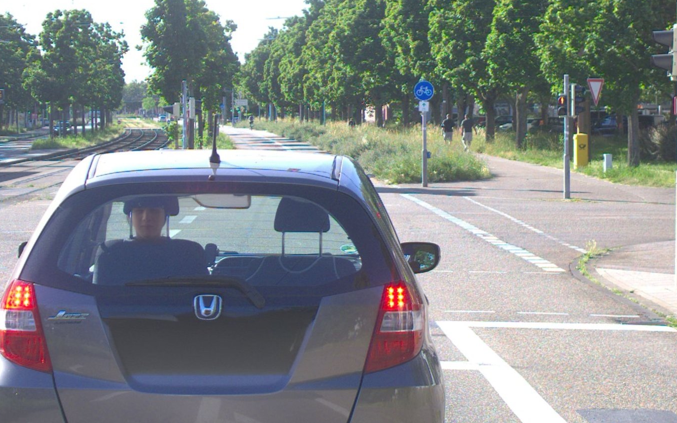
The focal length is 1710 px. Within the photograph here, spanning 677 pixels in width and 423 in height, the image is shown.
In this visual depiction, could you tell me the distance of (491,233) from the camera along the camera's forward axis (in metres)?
30.1

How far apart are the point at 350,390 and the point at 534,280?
14.9 metres

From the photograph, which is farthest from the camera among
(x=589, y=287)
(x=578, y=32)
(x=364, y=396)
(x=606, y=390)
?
(x=578, y=32)

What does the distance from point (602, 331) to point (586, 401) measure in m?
4.51

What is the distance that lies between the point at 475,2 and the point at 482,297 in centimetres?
5821

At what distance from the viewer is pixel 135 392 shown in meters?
5.69

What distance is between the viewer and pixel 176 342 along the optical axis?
18.7 feet

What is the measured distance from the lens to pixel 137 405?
570 centimetres

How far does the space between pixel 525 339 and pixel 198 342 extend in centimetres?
867

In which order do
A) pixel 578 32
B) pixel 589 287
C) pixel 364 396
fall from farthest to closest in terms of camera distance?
pixel 578 32
pixel 589 287
pixel 364 396

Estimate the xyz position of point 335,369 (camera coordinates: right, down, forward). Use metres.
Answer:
(-0.01, 0.52, 5.69)

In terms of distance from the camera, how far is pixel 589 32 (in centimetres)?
5499

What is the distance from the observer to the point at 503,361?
12.6 metres

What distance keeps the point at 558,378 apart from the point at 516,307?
18.4 ft

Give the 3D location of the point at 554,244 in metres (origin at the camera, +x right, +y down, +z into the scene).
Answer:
(3.46, 0.53, 27.47)

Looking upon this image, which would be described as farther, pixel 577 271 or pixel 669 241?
pixel 669 241

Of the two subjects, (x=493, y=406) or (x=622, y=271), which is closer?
(x=493, y=406)

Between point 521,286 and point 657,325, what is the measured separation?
3.86 meters

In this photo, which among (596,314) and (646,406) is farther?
(596,314)

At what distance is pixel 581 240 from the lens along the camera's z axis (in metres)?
28.3

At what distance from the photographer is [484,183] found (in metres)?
51.1

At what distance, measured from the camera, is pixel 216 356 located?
5828 mm

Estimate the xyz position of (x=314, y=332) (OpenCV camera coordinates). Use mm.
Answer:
(-81, 406, 5773)
